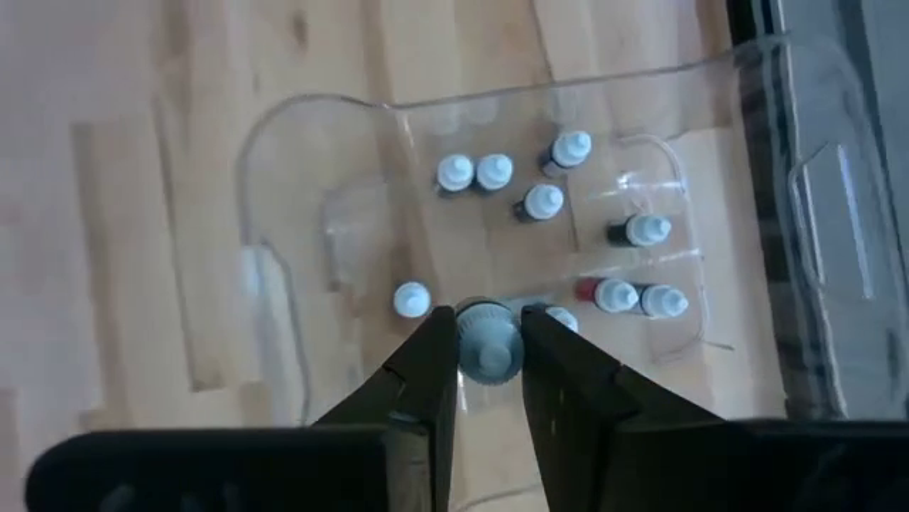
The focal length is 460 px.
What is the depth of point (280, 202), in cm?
26.3
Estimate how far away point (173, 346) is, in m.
0.253
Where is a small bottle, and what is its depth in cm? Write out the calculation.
Position in the image: (489, 346)
Edge pixels: (487, 300), (492, 384)
Apparent size = sqrt((492 - 487)**2 + (384 - 300)**2) = 84 px
Physical size ~ 1.8 cm
Depth = focal length * physical size / apparent size = 460 * 1.8 / 84 = 9.9 cm
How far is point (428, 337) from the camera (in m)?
0.087
